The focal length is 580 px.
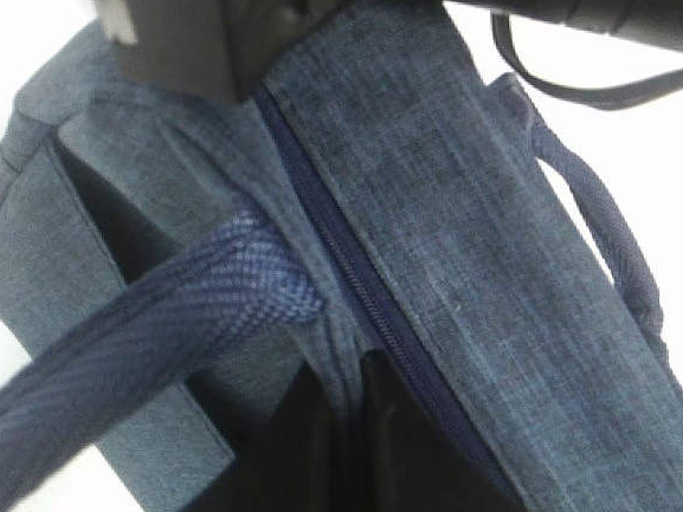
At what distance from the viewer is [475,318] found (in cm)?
9.7

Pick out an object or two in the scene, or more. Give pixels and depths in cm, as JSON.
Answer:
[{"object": "darker blue zipper tape", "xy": [348, 261], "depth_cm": 9.8}, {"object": "ribbed handle strap", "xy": [148, 344], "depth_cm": 9.4}]

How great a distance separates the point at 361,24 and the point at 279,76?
16 millimetres

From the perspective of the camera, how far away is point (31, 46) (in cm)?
25.8

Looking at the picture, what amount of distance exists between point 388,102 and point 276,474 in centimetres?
6.0

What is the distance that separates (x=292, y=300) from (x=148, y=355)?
0.025 m

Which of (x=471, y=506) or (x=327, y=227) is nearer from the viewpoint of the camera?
(x=471, y=506)

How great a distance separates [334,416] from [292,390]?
0.036 feet

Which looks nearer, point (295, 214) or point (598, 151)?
point (295, 214)

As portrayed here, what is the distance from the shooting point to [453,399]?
98mm

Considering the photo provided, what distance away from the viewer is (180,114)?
3.91 inches

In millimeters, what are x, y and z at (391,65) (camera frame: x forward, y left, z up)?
(97, -8, 32)

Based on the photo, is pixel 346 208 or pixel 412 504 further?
pixel 346 208

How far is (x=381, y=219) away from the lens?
98mm

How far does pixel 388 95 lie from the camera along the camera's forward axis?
9.7 cm

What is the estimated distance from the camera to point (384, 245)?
9.8 centimetres

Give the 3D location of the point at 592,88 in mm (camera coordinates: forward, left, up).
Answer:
(406, -174, 117)

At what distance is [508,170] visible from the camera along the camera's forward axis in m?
0.096
